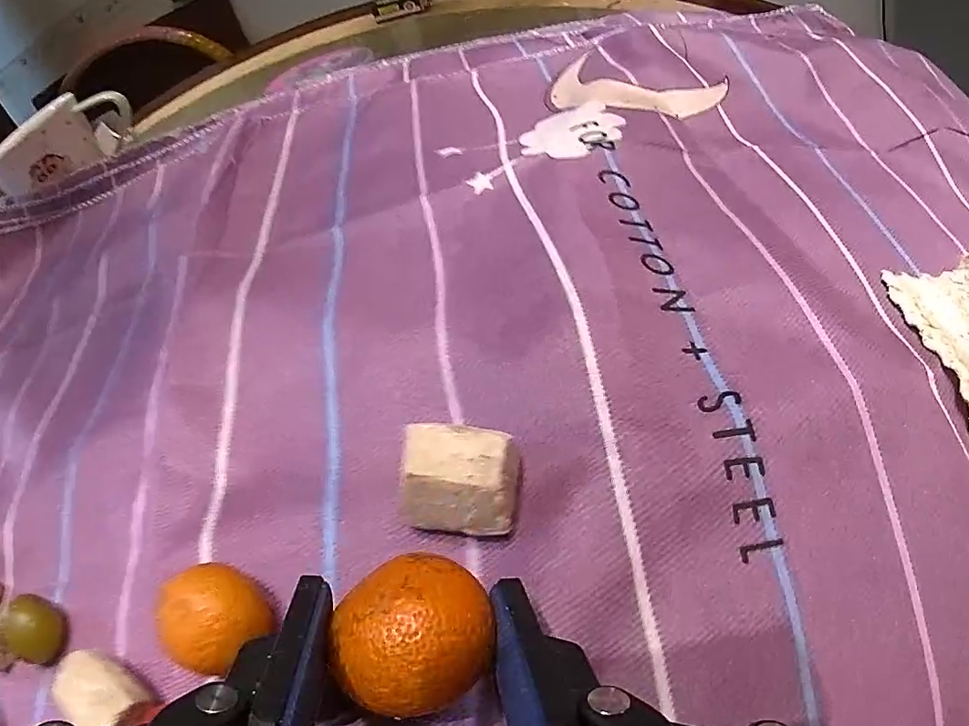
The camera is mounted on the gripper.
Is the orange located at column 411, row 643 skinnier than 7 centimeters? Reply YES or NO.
YES
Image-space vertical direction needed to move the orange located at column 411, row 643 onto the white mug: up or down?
up
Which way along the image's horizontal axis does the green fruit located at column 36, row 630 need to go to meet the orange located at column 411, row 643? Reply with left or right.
right
